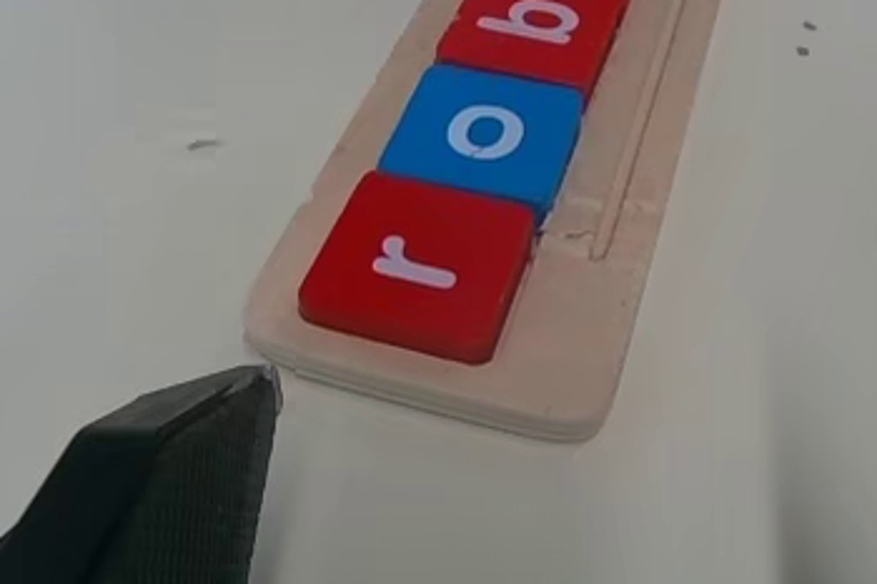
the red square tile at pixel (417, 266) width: 3cm
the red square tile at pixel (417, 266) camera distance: 16cm
